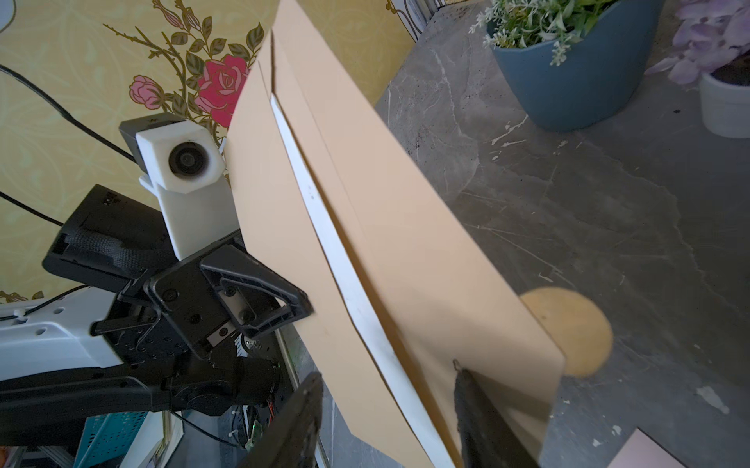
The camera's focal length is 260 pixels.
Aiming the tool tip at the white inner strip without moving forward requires 9mm to the left and 1mm up.
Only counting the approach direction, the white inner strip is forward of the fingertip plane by 30mm.
